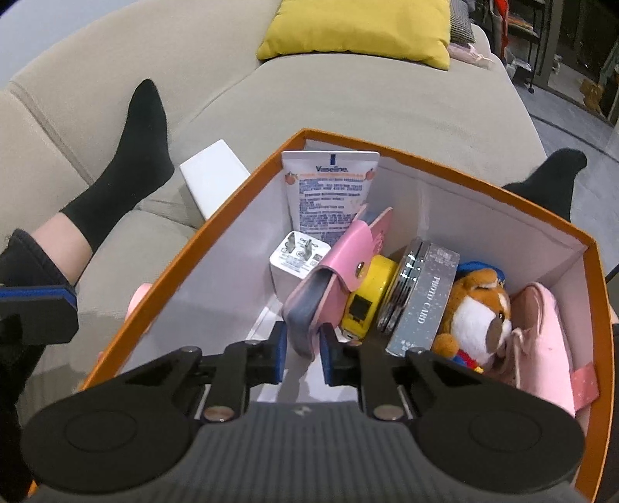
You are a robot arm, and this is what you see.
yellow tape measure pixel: (371, 290)
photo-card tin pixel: (422, 294)
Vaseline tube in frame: Yes.
